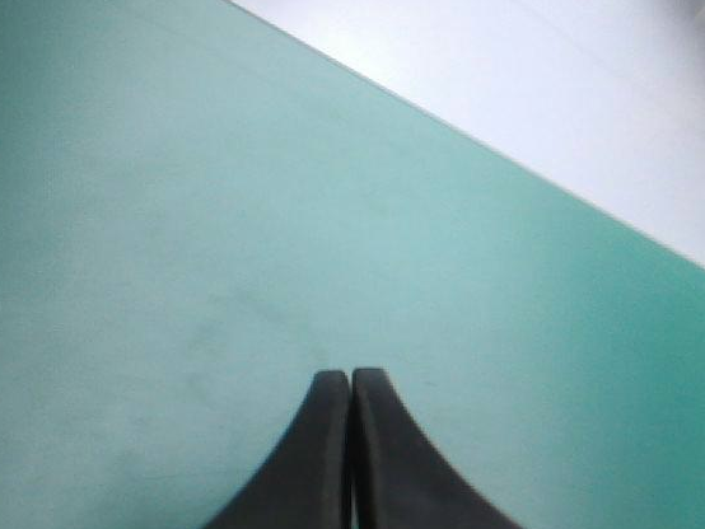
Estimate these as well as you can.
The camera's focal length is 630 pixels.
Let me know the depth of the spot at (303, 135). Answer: It's about 47.4 centimeters away.
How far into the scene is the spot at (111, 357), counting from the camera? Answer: I'd estimate 33.9 centimeters.
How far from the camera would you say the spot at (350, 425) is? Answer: 9.7 centimeters, roughly.
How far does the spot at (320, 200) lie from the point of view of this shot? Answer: Estimated at 46.2 centimeters.
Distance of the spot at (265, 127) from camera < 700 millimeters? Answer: yes
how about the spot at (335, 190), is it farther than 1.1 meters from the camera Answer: no
